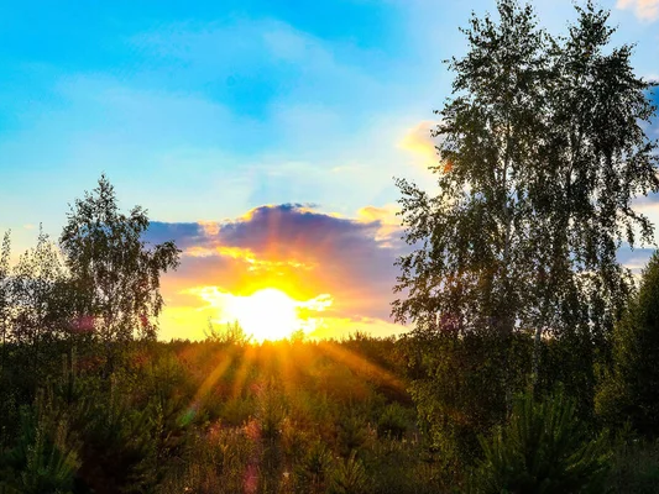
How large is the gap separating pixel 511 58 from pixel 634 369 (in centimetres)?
1113

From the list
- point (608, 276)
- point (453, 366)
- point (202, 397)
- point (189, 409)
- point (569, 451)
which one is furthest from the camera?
point (202, 397)

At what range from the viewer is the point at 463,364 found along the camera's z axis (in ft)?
43.3

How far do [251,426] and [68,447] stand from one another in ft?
37.1

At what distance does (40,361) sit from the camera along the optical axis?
58.3ft

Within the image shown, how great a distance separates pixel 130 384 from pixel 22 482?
41.0 feet

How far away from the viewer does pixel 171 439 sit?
47.4ft

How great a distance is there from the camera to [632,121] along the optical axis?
17.6 metres

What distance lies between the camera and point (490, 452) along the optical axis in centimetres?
765

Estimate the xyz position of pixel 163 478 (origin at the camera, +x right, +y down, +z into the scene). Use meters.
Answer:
(-3.11, 4.36, 12.30)

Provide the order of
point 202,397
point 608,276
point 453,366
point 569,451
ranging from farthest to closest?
point 202,397 > point 608,276 > point 453,366 > point 569,451

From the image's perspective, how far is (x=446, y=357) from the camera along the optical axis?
13.3m

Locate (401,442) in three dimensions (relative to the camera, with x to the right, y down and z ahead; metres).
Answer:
(2.13, 5.81, 19.30)

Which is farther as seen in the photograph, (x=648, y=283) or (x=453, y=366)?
(x=648, y=283)

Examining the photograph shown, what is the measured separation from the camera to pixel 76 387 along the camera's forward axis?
1028 cm

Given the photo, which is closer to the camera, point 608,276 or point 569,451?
point 569,451

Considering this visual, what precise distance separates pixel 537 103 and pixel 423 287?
6.12 metres

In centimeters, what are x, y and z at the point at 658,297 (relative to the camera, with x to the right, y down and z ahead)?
(1067, 163, 2097)

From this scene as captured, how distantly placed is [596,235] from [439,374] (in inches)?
262

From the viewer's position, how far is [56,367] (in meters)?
17.5

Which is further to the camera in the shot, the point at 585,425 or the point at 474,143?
the point at 474,143

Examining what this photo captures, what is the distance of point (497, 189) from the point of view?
50.2ft

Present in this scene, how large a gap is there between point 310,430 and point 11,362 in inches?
332
